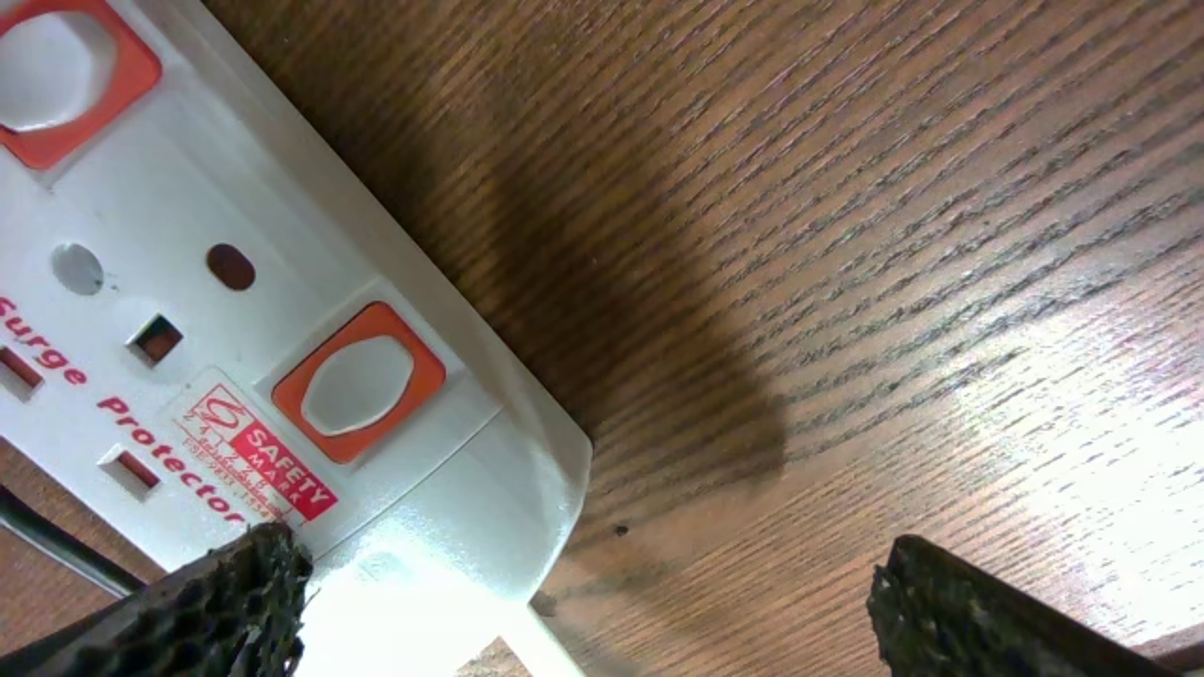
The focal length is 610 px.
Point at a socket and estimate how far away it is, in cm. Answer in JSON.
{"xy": [111, 283], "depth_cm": 8.6}
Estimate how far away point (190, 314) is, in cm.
8.8
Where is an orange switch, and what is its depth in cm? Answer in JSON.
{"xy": [358, 384], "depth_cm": 9.2}
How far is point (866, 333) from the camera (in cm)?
10.7
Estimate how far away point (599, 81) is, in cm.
9.6
